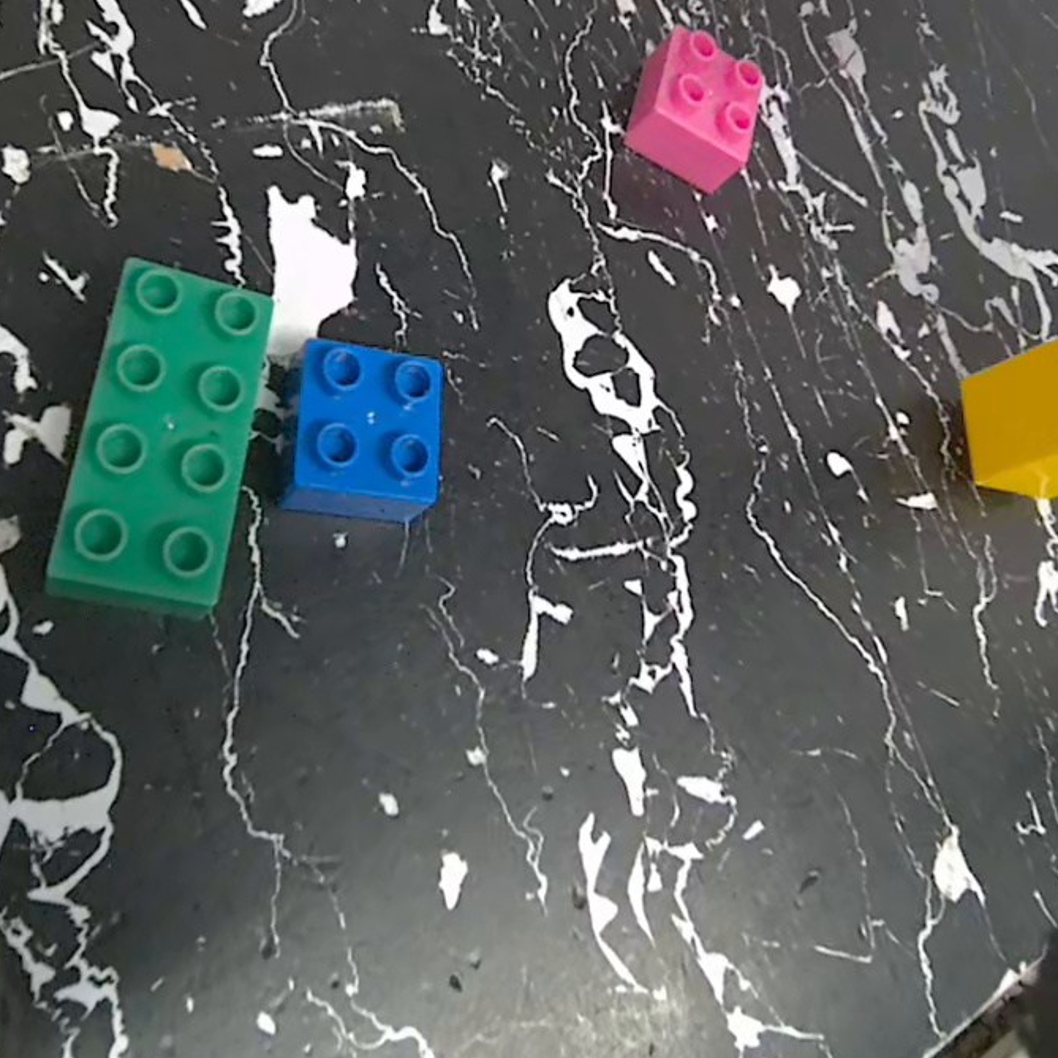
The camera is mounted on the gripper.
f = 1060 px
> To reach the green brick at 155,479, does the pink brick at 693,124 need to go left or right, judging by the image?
Left.
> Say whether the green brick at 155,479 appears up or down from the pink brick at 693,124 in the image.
Down.
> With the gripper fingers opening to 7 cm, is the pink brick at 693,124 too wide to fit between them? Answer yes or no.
No.
